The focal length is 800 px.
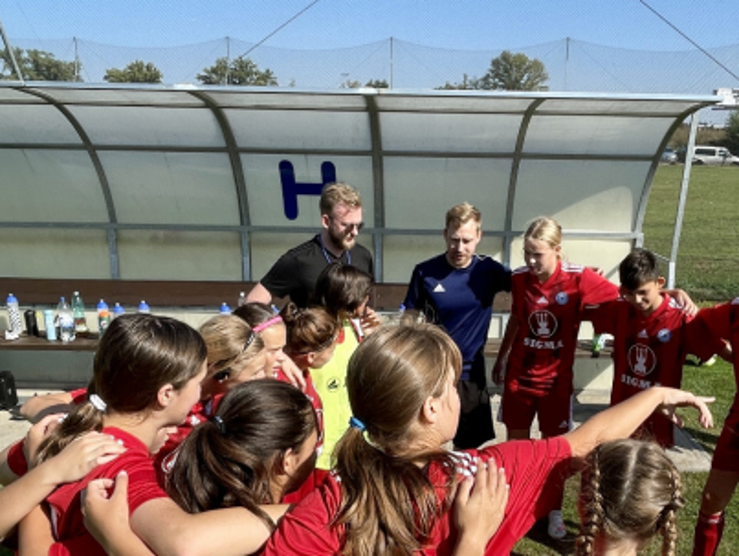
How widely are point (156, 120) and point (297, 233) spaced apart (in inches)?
67.9

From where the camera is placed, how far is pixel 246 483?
5.62 ft

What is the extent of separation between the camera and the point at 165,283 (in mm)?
8905

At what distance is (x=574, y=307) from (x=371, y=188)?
13.4 feet

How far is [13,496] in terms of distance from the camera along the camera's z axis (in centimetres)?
187

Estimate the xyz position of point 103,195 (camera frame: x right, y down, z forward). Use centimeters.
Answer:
(-276, -78, 892)

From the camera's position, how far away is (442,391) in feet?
5.92

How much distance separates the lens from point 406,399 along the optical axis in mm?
1765

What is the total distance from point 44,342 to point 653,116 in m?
6.13

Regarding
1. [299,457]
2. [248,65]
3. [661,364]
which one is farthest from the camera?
[248,65]

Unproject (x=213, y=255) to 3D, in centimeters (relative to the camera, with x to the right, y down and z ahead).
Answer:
(-166, -17, 896)

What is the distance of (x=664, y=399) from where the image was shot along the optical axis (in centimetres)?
225

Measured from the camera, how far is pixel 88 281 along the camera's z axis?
29.2 ft

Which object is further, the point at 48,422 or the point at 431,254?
the point at 431,254

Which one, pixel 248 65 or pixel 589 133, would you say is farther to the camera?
pixel 248 65

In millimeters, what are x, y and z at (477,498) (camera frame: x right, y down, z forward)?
(231, 469, 1621)

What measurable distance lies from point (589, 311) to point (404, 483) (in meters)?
3.57

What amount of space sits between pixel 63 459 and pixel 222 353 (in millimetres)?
1067

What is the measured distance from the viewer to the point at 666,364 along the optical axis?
179 inches

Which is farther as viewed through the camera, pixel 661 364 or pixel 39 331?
pixel 39 331

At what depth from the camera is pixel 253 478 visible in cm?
171

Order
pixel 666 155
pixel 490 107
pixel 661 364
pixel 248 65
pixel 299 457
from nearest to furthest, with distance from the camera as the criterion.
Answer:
pixel 299 457, pixel 661 364, pixel 490 107, pixel 666 155, pixel 248 65

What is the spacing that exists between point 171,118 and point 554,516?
17.3ft
